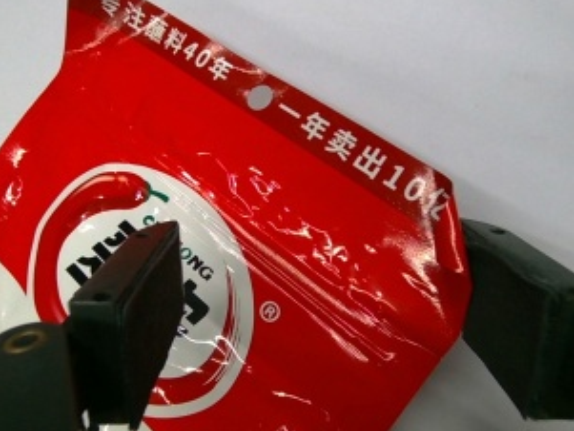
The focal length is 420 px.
> In terms of distance to the camera, which is greater: pixel (517, 414) or pixel (563, 82)?
pixel (563, 82)
> In terms of distance to the camera, which is greater: pixel (239, 48) or the glossy red plastic sachet at (189, 266)?
pixel (239, 48)
> In terms of distance to the camera, which is greater: pixel (18, 138) or pixel (206, 128)?
pixel (18, 138)
> need distance pixel (214, 182) to the glossy red plastic sachet at (189, 266)
2.5 centimeters
> Work out how far pixel (449, 168) is from the camera's viewpoint.
12.5 centimeters
> i need the depth for pixel (214, 182)
12.0 centimeters
